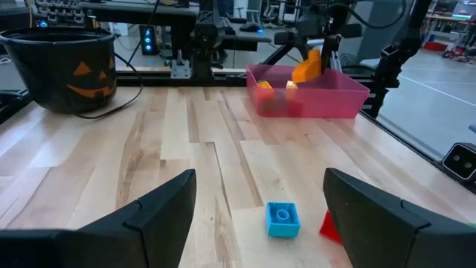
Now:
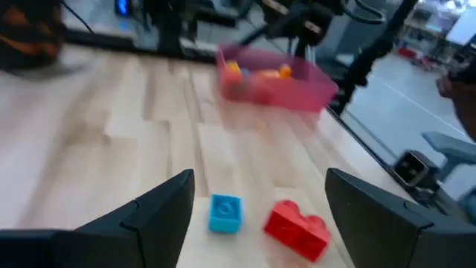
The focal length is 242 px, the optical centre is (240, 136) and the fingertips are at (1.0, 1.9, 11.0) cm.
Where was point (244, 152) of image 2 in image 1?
[288, 162]
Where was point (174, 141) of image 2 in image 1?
[221, 159]
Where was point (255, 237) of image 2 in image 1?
[313, 240]
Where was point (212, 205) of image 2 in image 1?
[269, 212]
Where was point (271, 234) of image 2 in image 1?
[328, 236]
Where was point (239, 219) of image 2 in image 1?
[297, 224]
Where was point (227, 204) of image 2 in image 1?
[283, 210]
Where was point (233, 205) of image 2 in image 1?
[289, 211]
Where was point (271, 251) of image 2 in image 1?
[331, 253]
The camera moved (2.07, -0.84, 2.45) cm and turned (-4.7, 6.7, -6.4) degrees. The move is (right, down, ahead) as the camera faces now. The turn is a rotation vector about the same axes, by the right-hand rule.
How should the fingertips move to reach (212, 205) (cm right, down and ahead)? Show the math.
Same point in image 1: (269, 212)
Lens distortion: small
With the camera's turn undone = (269, 212) rotated by (4.7, -6.7, 6.4) degrees = (233, 191)
Parallax in x = 233 - 212 = 21 px
Pixels from centre = 233 - 240 = -7 px
Depth = (focal length * move right - pixels from centre * move ahead) / parallax = (242 * 2.07 - (-7) * 2.45) / 21 = (500.94 - (-17.15)) / 21 = 518.09 / 21 = 24.7 cm
Right of the camera = (x - centre x) * depth / focal length = (212 - 240) * 24.7 / 242 = -2.9 cm
Down from the camera = (y - centre y) * depth / focal length = (205 - 136) * 24.7 / 242 = 7.0 cm
Offset = (right, down, depth) - fingertips = (-2.9, 7.0, 24.7) - (1.0, 1.9, 11.0) = (-3.9, 5.1, 13.7) cm
Between the fingers? no
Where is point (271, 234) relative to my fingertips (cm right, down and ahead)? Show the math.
Same point in image 1: (328, 236)
Lens distortion: small, but the parallax is too slight for a reliable depth
Depth by eye ≈ 25.8 cm
Right of the camera = (x - centre x) * depth / focal length = (271 - 240) * 25.8 / 242 = 3.3 cm
Down from the camera = (y - centre y) * depth / focal length = (234 - 136) * 25.8 / 242 = 10.4 cm
Offset = (right, down, depth) - fingertips = (3.3, 10.4, 25.8) - (1.0, 1.9, 11.0) = (2.3, 8.5, 14.8) cm
Between the fingers? no
